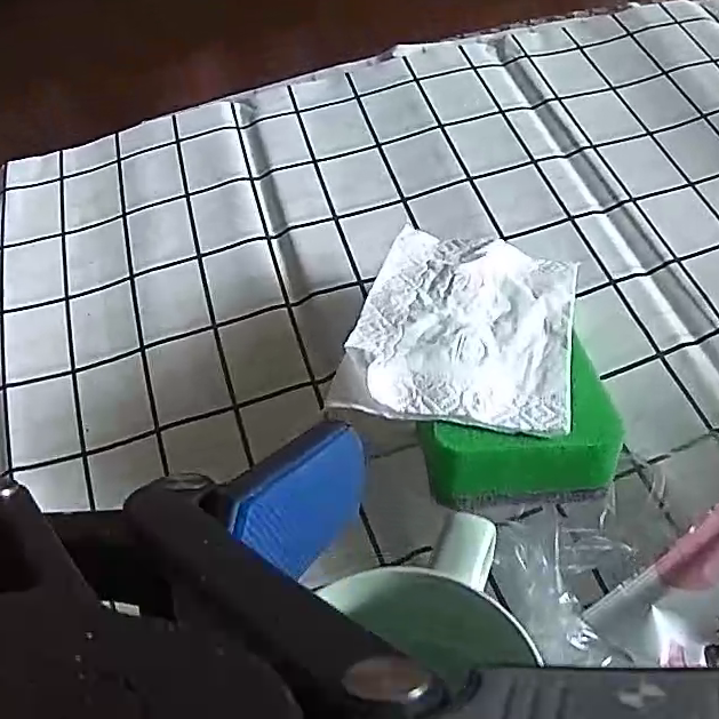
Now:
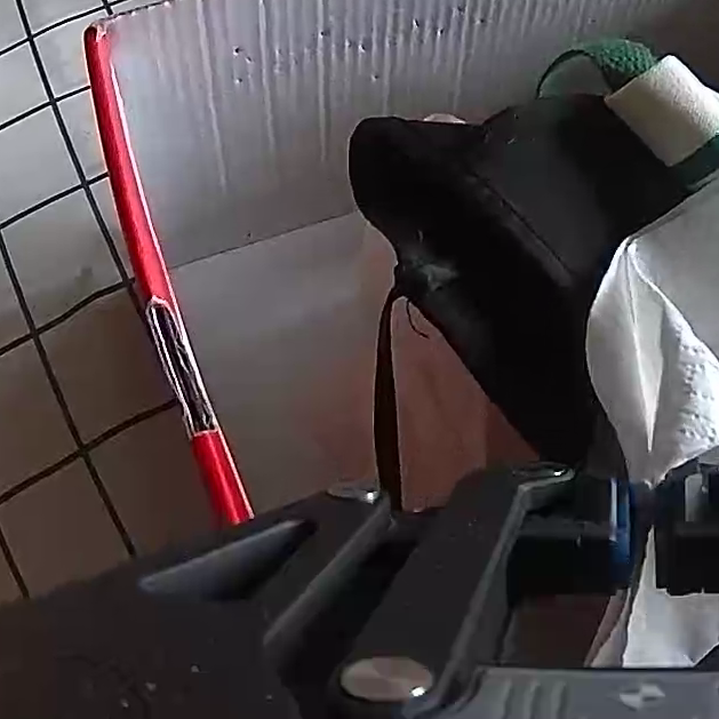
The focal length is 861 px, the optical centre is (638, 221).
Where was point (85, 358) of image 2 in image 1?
out of view
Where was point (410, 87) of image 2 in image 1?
out of view
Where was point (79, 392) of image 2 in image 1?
out of view
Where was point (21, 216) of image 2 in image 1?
out of view
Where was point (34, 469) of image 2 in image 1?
out of view
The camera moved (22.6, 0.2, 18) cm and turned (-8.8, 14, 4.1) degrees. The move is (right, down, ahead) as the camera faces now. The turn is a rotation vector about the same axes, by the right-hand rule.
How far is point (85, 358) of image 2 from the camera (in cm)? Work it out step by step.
Same point in image 1: out of view, so can't triangulate
Depth by eye ≈ 22.8 cm
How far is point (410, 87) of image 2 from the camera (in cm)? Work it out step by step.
Same point in image 1: out of view, so can't triangulate
Depth by eye ≈ 25.9 cm
